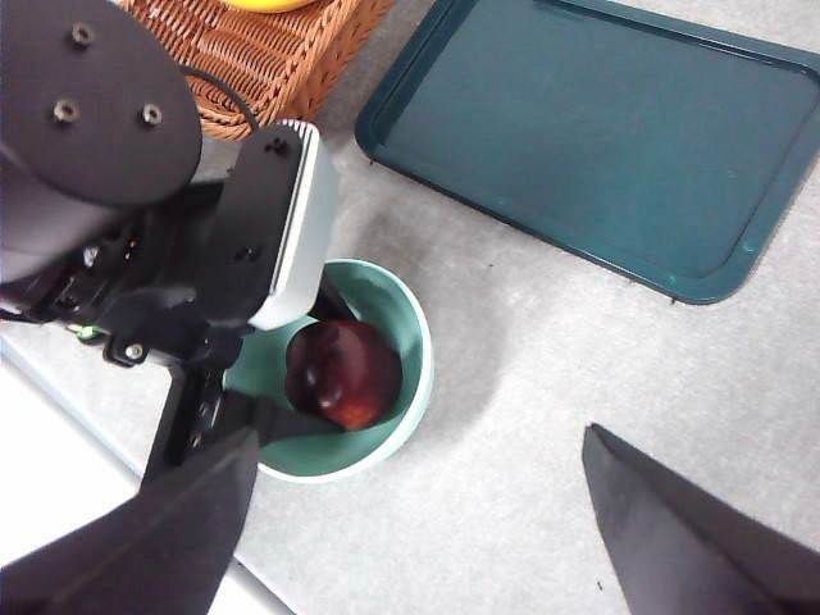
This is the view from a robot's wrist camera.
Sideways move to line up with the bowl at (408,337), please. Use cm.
left: 0.7cm

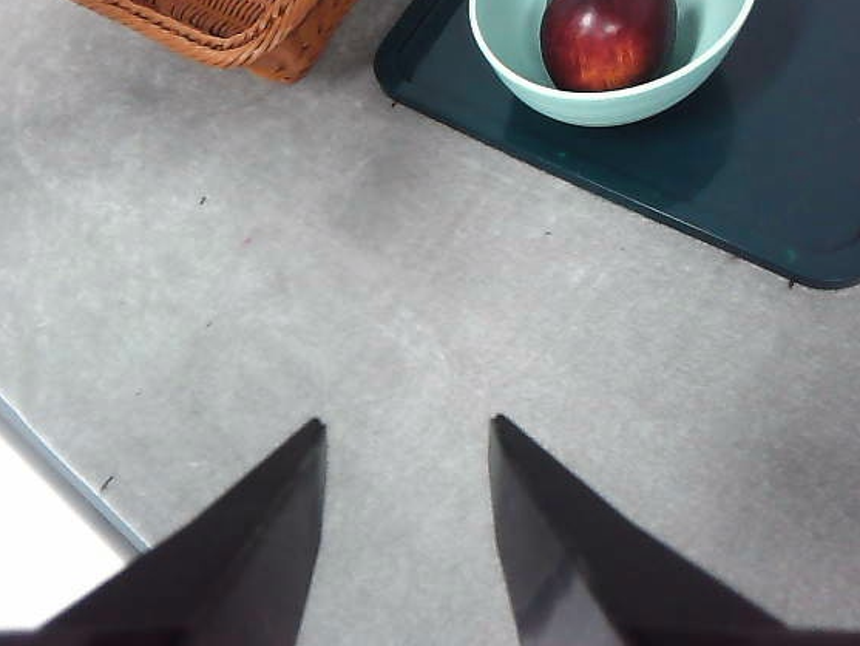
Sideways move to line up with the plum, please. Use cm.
right: 8.5cm

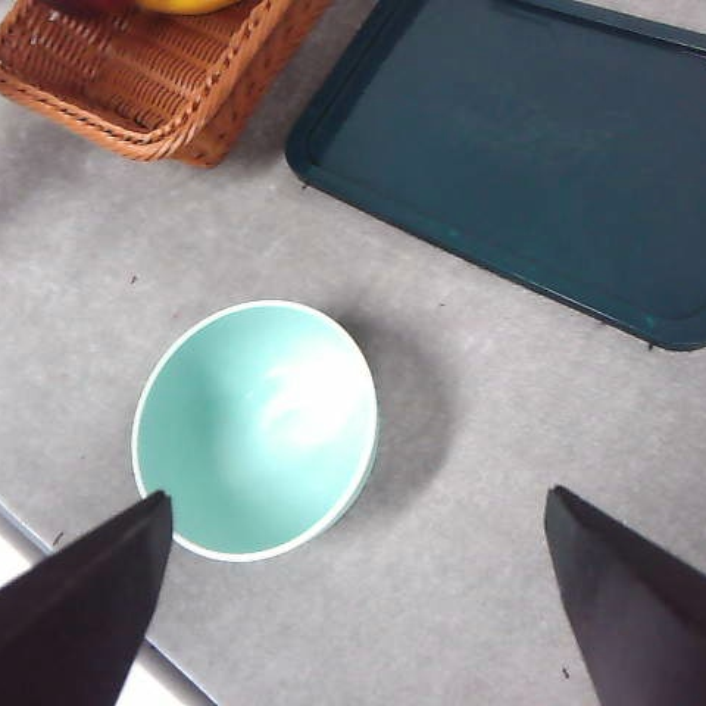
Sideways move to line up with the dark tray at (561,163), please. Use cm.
right: 10.7cm

